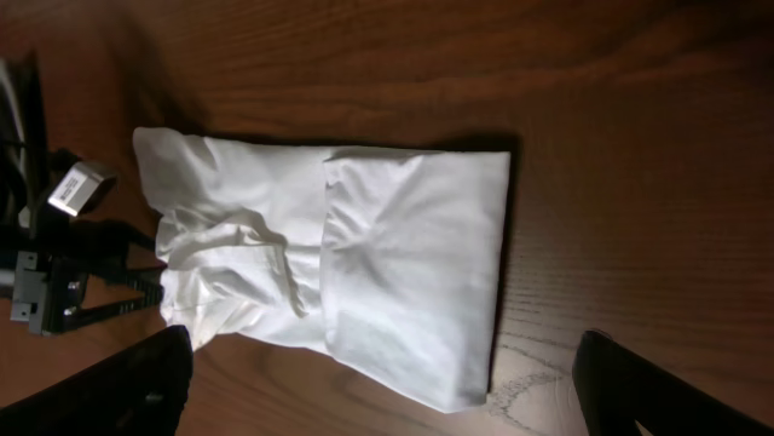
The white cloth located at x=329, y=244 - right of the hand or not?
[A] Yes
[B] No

[B] No

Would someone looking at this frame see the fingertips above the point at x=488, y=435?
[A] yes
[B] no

[A] yes

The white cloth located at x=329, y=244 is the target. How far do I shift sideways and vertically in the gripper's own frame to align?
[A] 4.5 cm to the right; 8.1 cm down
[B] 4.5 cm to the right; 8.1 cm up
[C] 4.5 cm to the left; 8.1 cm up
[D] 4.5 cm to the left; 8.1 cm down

[D] 4.5 cm to the left; 8.1 cm down

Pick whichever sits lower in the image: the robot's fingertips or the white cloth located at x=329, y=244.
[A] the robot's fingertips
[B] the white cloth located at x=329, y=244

[A] the robot's fingertips

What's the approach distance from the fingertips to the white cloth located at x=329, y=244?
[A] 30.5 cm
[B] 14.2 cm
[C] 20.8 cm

[C] 20.8 cm

